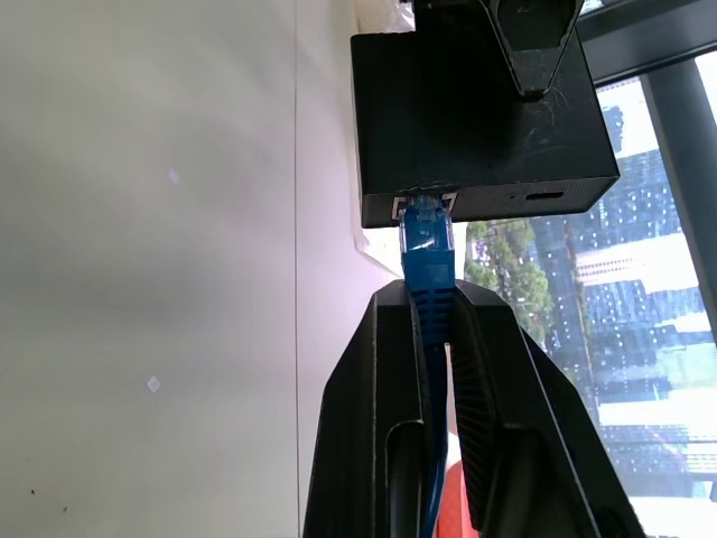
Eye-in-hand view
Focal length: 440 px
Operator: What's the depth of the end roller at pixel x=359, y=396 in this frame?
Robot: Can't see any end roller
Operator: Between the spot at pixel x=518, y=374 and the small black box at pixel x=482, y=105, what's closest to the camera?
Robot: The spot at pixel x=518, y=374
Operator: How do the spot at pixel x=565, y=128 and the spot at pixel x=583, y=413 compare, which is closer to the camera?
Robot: The spot at pixel x=583, y=413
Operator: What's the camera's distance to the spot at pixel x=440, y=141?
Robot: 3.8 inches
